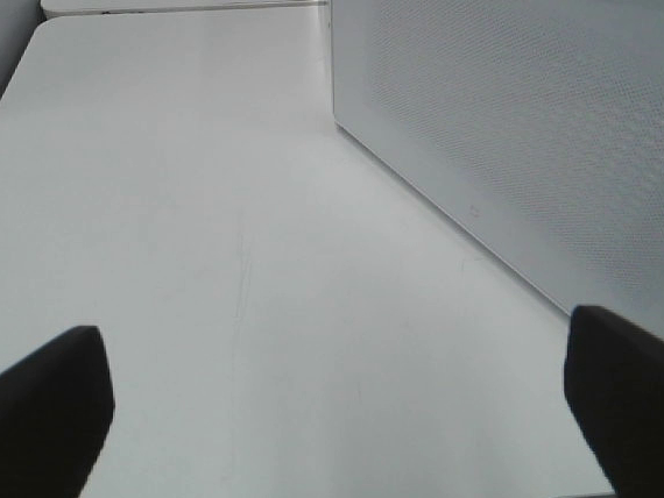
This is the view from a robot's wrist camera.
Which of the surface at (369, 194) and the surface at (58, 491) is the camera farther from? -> The surface at (369, 194)
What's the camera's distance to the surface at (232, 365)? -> 39.5 centimetres
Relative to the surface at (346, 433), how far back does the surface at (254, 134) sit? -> 17.6 centimetres
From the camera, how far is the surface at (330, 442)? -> 35.9 centimetres
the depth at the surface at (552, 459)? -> 34.7 centimetres
